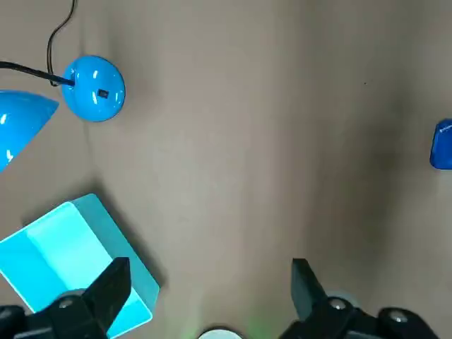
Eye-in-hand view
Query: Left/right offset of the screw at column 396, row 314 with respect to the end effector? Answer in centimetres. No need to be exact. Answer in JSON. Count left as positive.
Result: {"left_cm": -7}
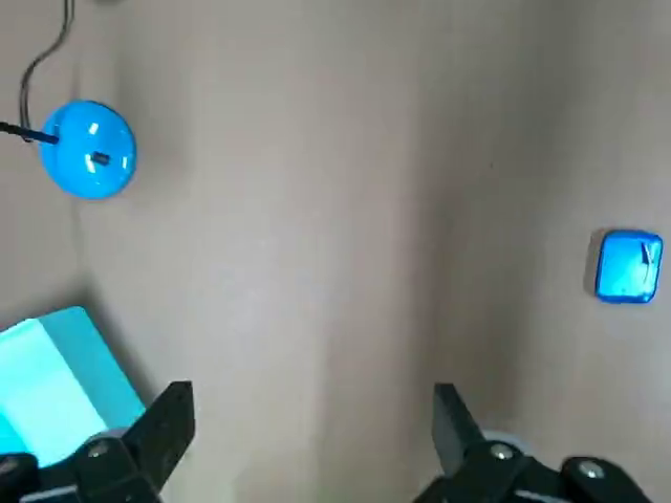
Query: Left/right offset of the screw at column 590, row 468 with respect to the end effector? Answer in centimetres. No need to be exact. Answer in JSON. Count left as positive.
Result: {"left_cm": -7}
